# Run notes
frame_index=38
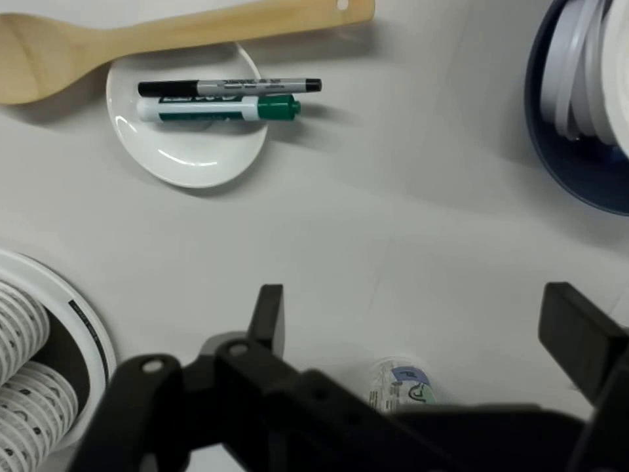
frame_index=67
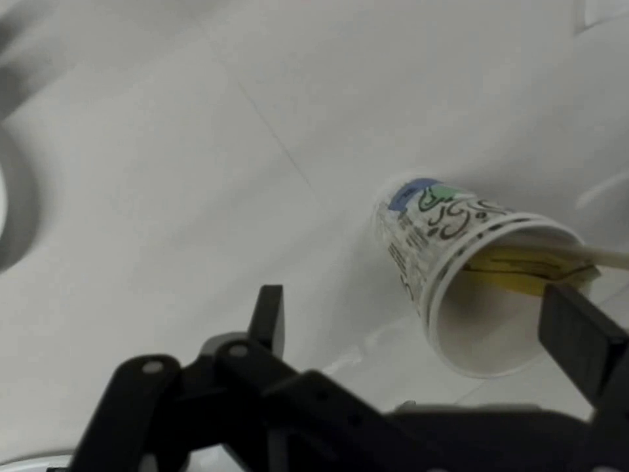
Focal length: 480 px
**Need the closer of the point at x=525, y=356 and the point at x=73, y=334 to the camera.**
Should be the point at x=525, y=356.

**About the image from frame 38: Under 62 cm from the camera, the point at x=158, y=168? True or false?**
true

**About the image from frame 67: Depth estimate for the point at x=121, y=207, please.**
Maybe 29.4 cm.

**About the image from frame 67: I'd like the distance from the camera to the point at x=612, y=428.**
Estimated at 7.9 cm.

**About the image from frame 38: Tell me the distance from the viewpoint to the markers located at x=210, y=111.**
Around 34.7 cm.

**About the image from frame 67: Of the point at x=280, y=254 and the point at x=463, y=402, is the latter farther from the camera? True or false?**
true

